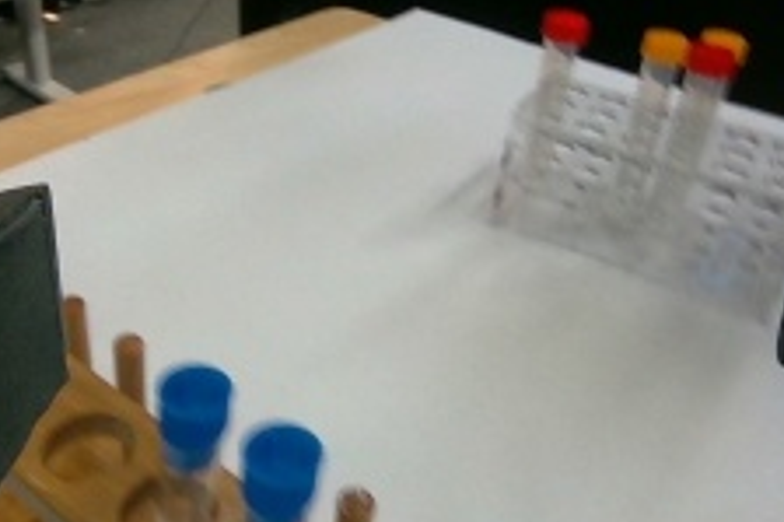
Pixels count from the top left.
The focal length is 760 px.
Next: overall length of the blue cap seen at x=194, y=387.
Approximately 2.1 cm.
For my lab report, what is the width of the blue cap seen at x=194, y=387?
Approximately 1.4 cm.
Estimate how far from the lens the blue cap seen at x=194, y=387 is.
Approximately 16.2 cm.
